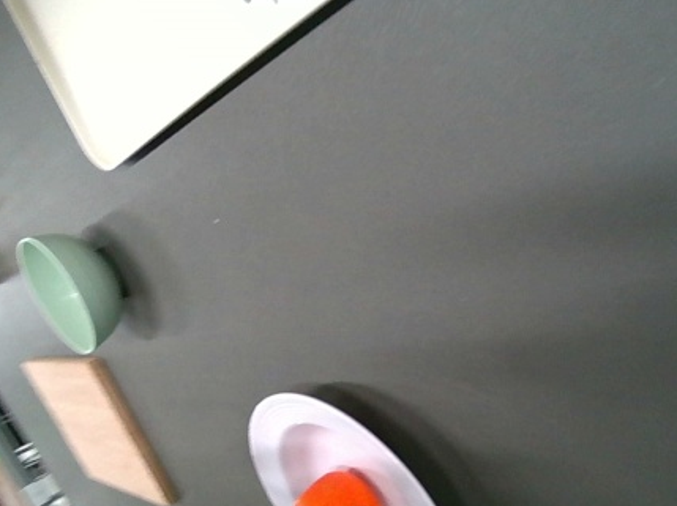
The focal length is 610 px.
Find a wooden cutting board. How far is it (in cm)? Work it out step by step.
Pixel: (78, 390)
Edges: (59, 359), (141, 497)
Size in the image = sqrt((141 - 59)^2 + (497 - 359)^2) = 161 px
Physical size: about 23.8 cm
Distance = focal length * physical size / size in the image = 610 * 23.8 / 161 = 90.2 cm
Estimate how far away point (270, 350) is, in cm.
50.8
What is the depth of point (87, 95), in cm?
50.3
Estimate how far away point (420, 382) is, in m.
0.404
